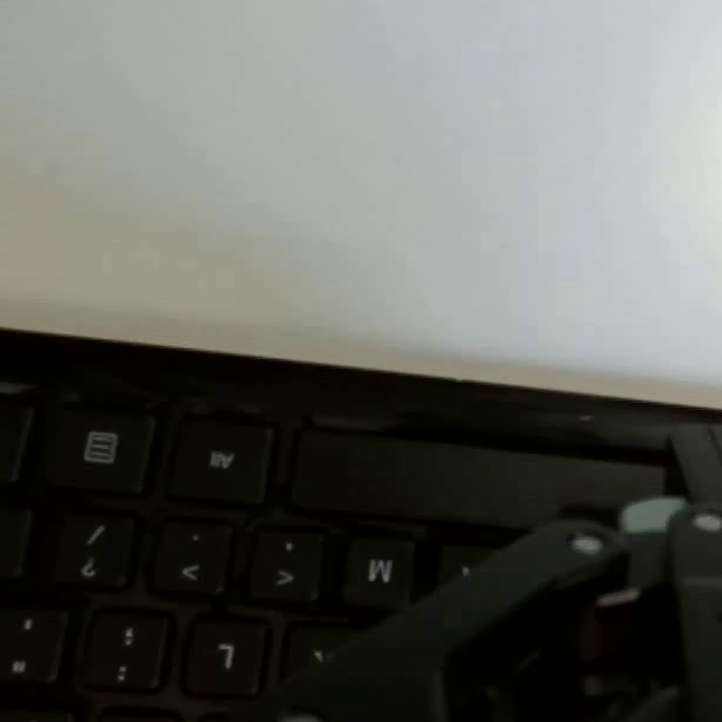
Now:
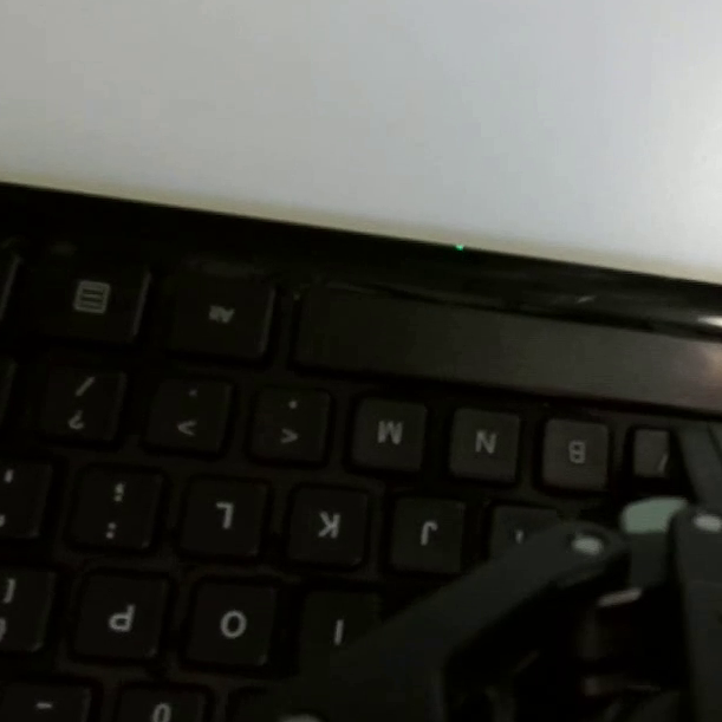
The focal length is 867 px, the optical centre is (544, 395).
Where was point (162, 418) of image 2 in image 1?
[168, 563]
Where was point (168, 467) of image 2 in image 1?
[174, 609]
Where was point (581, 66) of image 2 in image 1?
[572, 181]
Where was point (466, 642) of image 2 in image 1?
on the gripper
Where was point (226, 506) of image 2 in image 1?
[227, 647]
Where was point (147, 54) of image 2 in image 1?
[150, 186]
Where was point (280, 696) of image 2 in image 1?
on the gripper
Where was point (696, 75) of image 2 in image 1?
[685, 186]
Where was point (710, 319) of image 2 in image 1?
hidden
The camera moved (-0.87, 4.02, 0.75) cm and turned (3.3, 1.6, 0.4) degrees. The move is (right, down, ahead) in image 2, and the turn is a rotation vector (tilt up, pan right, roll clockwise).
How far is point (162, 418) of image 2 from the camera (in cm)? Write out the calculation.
Same point in image 1: (168, 563)
Lens distortion: small
With the camera's turn undone = (168, 563) rotated by (-3.3, -1.6, -0.4) degrees = (135, 621)
Shift in y = 621 - 418 = 203 px
Pixels from centre = 621 - 395 = 226 px
Depth = (focal length · move down - pixels from centre · move ahead) / shift = (867 · 4.02 - 226 · 0.75) / 203 = (3485.34 - 169.5) / 203 = 3315.84 / 203 = 16.3 cm
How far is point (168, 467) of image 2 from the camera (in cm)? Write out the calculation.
Same point in image 1: (174, 609)
Lens distortion: small
With the camera's turn undone = (174, 609) rotated by (-3.3, -1.6, -0.4) degrees = (140, 669)
Shift in y = 669 - 467 = 202 px
Pixels from centre = 669 - 395 = 274 px
Depth = (focal length · move down - pixels from centre · move ahead) / shift = (867 · 4.02 - 274 · 0.75) / 202 = (3485.34 - 205.5) / 202 = 3279.84 / 202 = 16.2 cm
